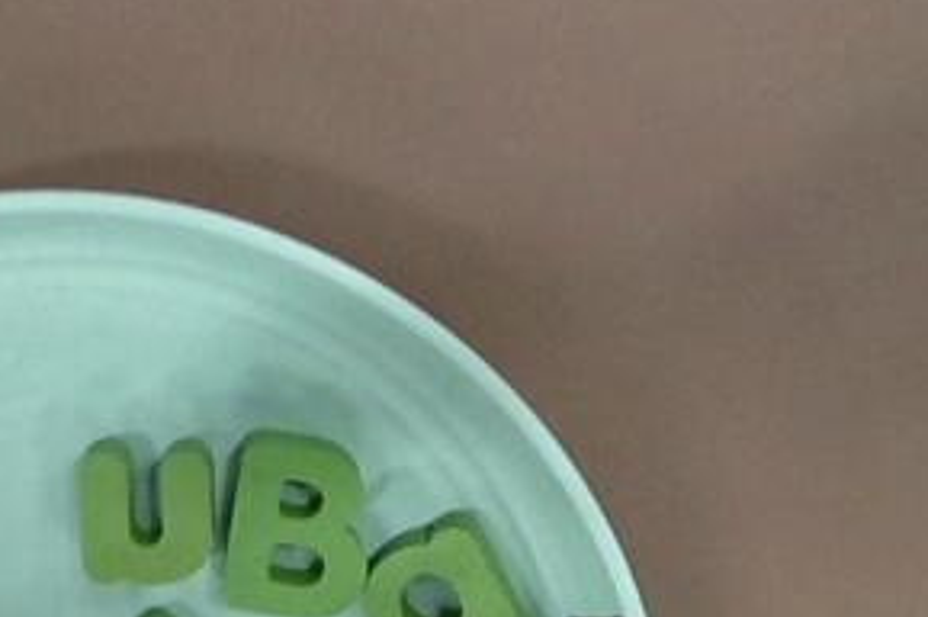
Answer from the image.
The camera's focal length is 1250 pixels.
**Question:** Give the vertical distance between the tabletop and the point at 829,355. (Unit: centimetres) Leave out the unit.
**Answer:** 0.0

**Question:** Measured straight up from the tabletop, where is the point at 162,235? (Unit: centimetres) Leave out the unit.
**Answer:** 2.2

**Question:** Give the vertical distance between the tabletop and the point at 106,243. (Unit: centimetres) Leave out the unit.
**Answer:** 1.8

